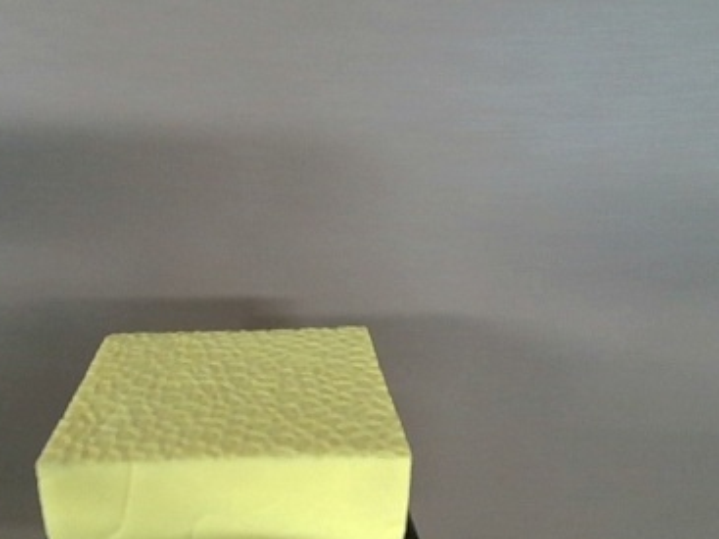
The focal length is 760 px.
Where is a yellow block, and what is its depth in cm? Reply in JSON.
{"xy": [226, 471], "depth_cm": 12.2}
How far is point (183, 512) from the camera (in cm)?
12.4
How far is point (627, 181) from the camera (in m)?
0.21
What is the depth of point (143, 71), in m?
0.21
